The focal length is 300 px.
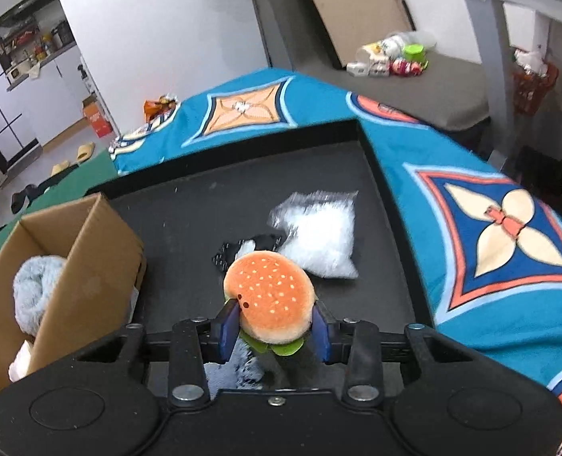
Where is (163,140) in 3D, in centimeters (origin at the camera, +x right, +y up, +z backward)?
(-20.3, 15.3, -47.2)

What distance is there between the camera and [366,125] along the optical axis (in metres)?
0.365

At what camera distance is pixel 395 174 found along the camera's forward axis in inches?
11.68

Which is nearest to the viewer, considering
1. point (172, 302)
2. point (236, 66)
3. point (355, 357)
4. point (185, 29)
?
point (355, 357)

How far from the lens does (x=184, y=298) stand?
0.254 meters

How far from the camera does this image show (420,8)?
0.613 m

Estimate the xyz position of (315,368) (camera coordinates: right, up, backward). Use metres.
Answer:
(0.024, -0.098, -0.192)

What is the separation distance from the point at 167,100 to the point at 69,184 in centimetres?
88.5

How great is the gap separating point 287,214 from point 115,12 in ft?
4.638

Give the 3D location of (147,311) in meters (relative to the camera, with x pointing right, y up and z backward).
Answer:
(-0.124, -0.078, -0.252)

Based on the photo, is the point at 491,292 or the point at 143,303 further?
the point at 143,303

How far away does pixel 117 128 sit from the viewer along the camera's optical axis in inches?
51.42

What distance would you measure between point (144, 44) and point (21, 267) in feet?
4.395

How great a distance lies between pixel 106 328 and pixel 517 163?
2.570 ft

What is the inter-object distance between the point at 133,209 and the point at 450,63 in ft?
2.537

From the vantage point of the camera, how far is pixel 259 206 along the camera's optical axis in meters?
0.309

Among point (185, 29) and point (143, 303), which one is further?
point (185, 29)

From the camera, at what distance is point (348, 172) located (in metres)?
0.312

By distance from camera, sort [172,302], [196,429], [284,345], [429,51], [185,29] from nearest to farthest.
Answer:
[196,429]
[284,345]
[172,302]
[429,51]
[185,29]

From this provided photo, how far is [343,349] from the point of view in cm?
8.8

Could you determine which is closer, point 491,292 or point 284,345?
point 284,345

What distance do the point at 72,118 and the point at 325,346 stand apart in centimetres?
279.0

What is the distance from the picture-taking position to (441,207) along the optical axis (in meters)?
0.255
